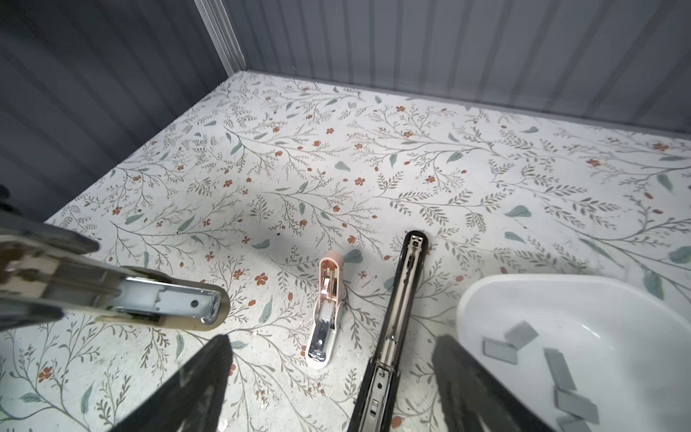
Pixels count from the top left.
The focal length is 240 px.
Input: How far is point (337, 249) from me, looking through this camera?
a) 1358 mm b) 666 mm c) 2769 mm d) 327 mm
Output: d) 327 mm
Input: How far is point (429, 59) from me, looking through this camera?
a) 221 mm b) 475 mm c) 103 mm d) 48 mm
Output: b) 475 mm
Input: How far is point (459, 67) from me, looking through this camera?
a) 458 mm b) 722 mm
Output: a) 458 mm
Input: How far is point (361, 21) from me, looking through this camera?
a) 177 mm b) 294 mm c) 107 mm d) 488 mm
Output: d) 488 mm
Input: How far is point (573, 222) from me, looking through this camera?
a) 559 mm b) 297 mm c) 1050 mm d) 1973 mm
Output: b) 297 mm
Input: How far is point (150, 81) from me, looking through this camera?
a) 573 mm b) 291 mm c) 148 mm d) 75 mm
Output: a) 573 mm
